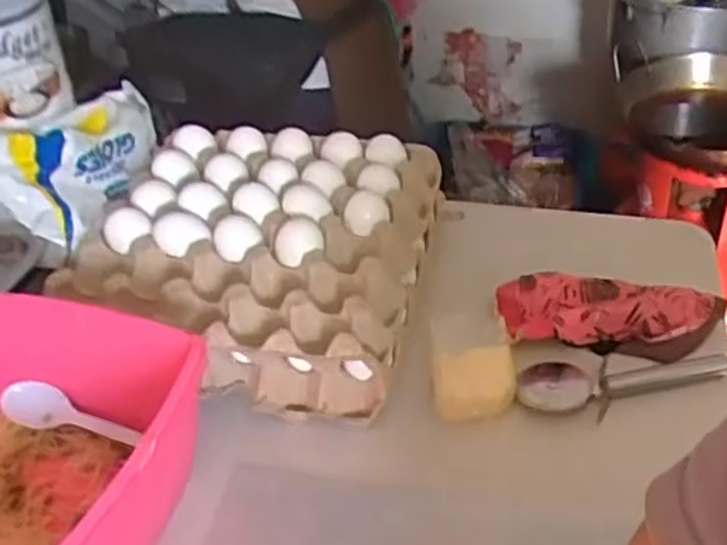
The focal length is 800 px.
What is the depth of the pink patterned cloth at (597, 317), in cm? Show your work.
Edge pixels: (495, 304), (713, 329)
True span ≈ 19.1 cm
Span in pixels = sqrt((713 - 495)^2 + (329 - 304)^2) = 219 px
Distance from the camera = focal length * true span / span in pixels = 800 * 19.1 / 219 = 69.8 cm
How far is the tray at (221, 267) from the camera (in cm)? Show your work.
Edge pixels: (48, 277), (418, 277)
True span ≈ 32.2 cm
Span in pixels = 418 - 48 = 370 px
Distance from the camera = focal length * true span / span in pixels = 800 * 32.2 / 370 = 69.6 cm
